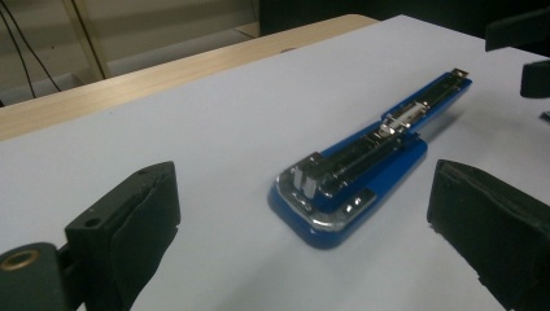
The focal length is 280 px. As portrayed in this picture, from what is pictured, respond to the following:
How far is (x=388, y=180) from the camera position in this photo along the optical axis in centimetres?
19.4

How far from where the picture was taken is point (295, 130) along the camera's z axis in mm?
246

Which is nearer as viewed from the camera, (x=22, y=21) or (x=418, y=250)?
(x=418, y=250)

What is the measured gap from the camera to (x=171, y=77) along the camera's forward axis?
34.9 cm

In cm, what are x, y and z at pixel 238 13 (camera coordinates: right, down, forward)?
(-20.7, -78.9, 155.5)

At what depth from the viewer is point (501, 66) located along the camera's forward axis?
14.21 inches

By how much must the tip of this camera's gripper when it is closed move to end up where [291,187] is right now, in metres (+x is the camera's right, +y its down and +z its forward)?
(0.000, 0.012, 0.059)

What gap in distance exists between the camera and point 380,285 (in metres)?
0.151

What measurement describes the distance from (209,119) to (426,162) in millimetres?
185

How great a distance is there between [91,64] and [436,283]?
143.7cm

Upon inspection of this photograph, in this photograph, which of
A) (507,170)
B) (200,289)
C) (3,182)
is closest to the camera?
(200,289)

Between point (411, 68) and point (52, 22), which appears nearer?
point (411, 68)

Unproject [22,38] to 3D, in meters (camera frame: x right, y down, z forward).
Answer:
(-0.862, -0.402, 0.955)

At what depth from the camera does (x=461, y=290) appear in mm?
151

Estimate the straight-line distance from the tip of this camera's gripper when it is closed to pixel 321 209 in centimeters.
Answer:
5.9

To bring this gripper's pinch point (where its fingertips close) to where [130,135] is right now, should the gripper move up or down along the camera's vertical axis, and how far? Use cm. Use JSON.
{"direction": "up", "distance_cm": 2.4}

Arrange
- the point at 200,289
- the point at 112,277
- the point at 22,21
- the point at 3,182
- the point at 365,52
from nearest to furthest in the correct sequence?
the point at 112,277, the point at 200,289, the point at 3,182, the point at 365,52, the point at 22,21

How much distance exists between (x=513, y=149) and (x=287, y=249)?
0.220 m

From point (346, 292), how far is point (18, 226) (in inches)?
7.64

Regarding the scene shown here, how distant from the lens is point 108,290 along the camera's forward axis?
0.200 ft

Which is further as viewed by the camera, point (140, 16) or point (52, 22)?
point (140, 16)

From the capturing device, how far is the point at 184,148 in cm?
22.3

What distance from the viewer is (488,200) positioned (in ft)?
0.232

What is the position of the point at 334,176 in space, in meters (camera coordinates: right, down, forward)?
(0.034, 0.012, 0.166)

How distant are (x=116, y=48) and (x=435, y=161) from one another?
4.572 ft

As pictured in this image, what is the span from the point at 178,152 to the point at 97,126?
8.0cm

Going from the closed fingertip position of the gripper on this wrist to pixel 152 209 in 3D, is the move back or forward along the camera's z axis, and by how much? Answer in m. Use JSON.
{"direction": "back", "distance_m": 0.038}
